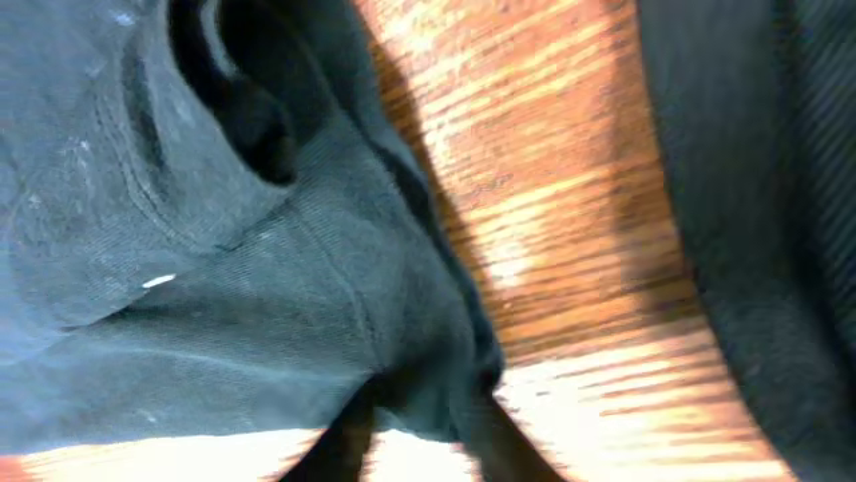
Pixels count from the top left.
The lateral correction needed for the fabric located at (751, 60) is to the right.
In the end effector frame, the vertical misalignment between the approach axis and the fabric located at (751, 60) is 6.9 centimetres up.
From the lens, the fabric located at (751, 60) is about 5.0 centimetres away.
